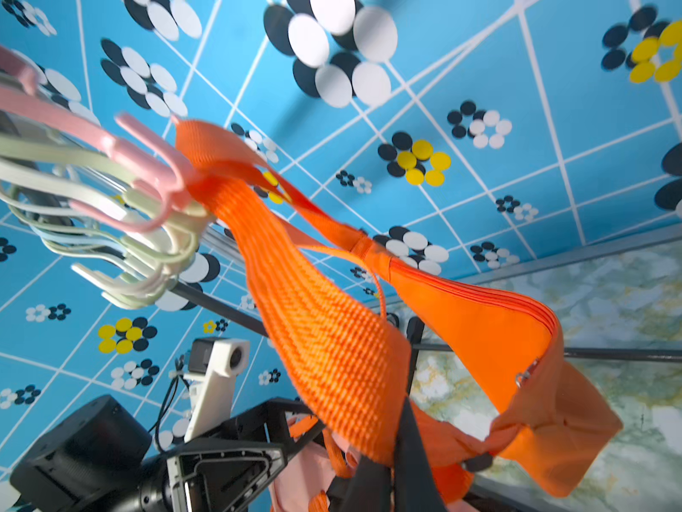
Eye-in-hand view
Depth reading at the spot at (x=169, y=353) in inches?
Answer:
roughly 30.5 inches
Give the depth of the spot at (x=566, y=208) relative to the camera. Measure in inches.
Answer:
roughly 16.0 inches
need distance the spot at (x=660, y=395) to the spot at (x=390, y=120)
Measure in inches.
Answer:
roughly 18.0 inches
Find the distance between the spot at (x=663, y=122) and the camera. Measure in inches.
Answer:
roughly 10.9 inches
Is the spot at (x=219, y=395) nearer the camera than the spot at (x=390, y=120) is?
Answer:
yes
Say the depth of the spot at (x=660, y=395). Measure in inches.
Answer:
roughly 10.7 inches
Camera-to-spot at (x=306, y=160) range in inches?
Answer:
roughly 21.0 inches
